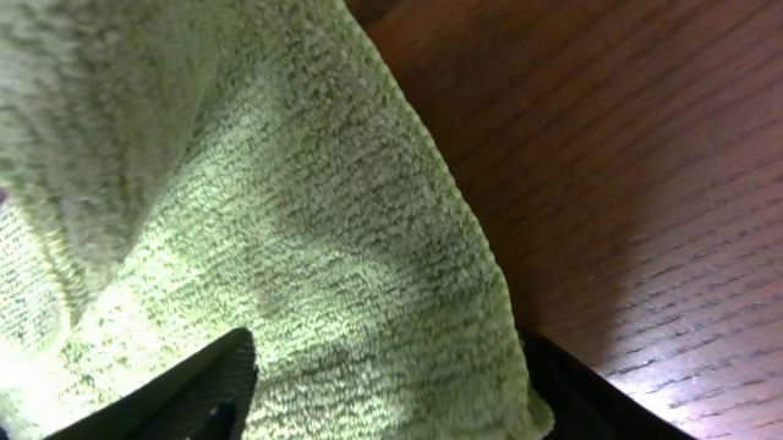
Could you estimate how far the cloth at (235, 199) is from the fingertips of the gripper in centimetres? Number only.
5.4
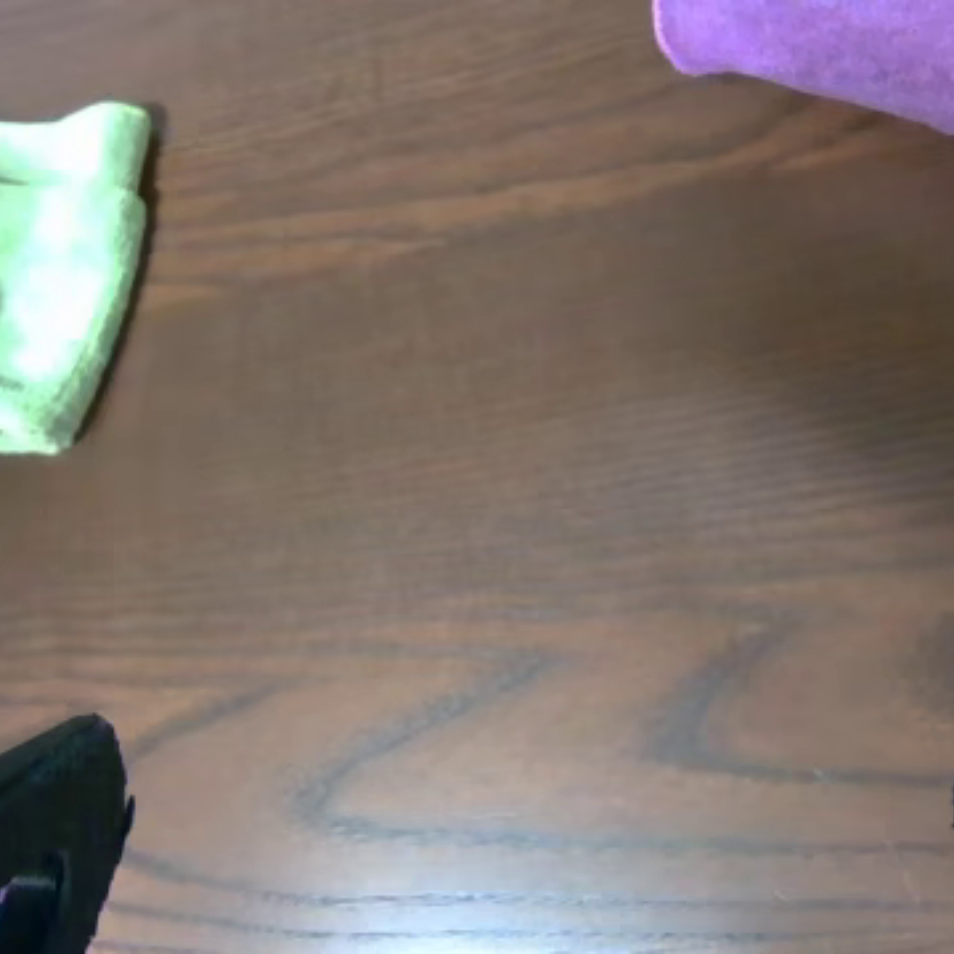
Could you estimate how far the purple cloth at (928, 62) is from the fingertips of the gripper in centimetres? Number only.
29.6
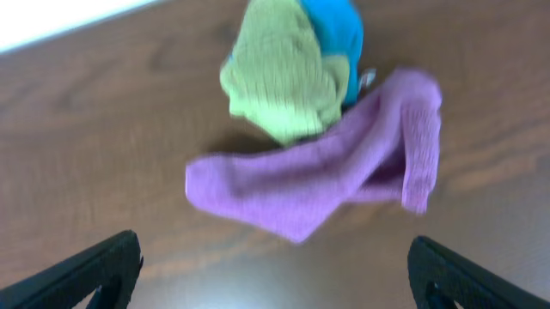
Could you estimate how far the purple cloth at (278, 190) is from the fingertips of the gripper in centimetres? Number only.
16.2
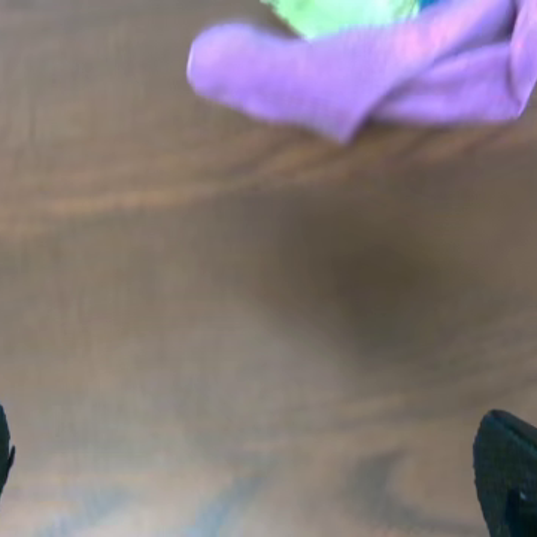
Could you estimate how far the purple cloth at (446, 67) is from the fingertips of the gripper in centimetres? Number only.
28.1
